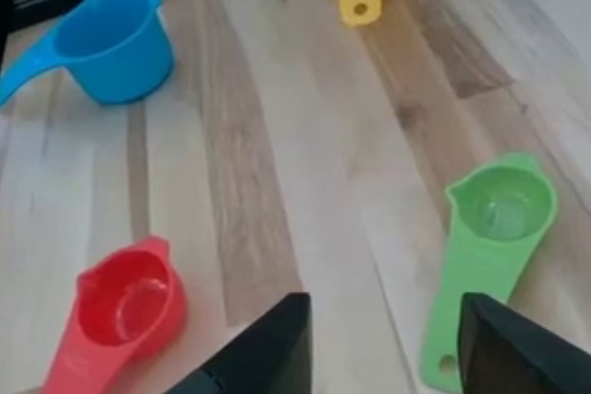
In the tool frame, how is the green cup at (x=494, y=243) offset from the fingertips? right 70 mm / down 62 mm / forward 184 mm
